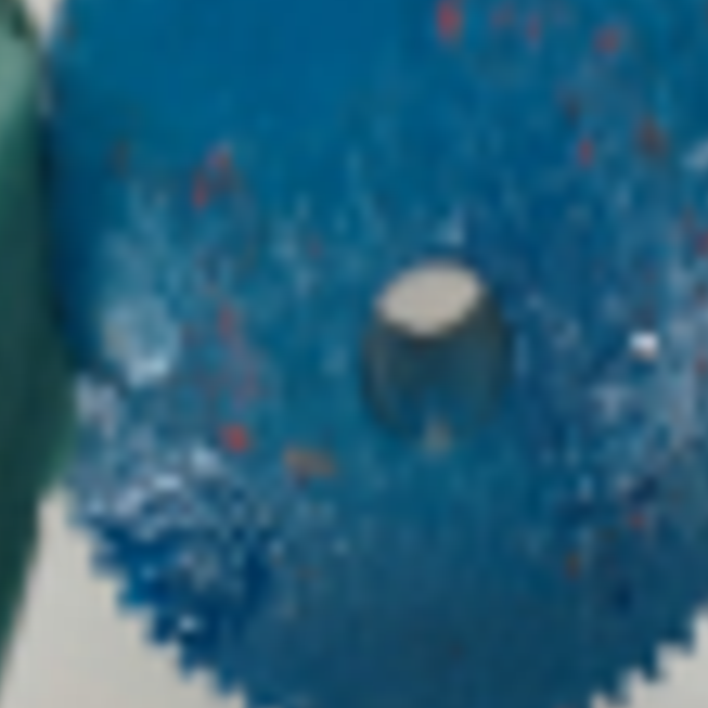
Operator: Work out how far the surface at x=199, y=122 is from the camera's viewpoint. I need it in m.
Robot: Depth: 0.094 m.
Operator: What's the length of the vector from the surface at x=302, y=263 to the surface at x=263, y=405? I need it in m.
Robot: Approximately 0.016 m.
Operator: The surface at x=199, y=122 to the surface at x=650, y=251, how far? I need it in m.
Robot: ~0.047 m
